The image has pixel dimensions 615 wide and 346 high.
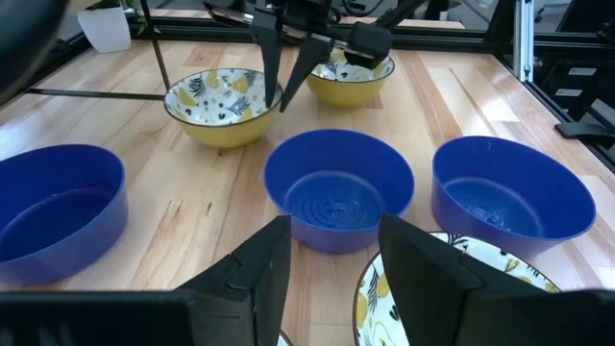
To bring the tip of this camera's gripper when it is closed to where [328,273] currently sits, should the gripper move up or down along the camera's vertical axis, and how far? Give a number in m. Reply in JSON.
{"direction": "down", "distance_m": 0.056}

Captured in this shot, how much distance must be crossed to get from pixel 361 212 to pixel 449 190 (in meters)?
0.094

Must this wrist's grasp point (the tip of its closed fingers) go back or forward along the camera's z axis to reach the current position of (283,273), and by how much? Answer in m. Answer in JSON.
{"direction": "back", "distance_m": 0.022}

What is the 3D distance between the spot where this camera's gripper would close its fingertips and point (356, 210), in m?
0.179

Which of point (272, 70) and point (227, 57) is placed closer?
point (272, 70)

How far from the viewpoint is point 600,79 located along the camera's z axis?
1.906 ft

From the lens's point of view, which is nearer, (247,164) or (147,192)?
(147,192)

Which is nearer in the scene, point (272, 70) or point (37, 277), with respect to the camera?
point (37, 277)

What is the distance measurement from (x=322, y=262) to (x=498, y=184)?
19.5cm

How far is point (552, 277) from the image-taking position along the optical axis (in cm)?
24.5

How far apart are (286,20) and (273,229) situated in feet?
0.865

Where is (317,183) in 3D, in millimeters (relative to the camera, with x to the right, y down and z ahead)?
(8, 7, 307)

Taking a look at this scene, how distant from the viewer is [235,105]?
1.196 feet

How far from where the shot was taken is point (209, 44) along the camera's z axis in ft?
1.875

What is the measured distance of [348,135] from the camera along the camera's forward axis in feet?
0.975

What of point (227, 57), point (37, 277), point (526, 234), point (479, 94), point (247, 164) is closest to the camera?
point (37, 277)

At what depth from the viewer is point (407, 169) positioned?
260mm

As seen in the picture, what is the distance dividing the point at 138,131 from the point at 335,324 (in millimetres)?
312

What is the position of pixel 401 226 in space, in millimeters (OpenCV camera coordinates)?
(28, 15, 94)

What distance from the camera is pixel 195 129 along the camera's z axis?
297mm

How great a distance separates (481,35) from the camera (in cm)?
58.3

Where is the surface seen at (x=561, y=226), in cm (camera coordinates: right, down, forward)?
(20.5, 4.1, 25.0)

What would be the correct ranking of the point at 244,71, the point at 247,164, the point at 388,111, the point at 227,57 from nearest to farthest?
the point at 247,164 → the point at 244,71 → the point at 388,111 → the point at 227,57

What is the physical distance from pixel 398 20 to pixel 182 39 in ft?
1.310

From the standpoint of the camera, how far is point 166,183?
1.002 feet

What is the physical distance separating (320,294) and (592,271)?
0.225 meters

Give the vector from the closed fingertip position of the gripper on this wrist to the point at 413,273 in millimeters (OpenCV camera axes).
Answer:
(17, 6, -30)
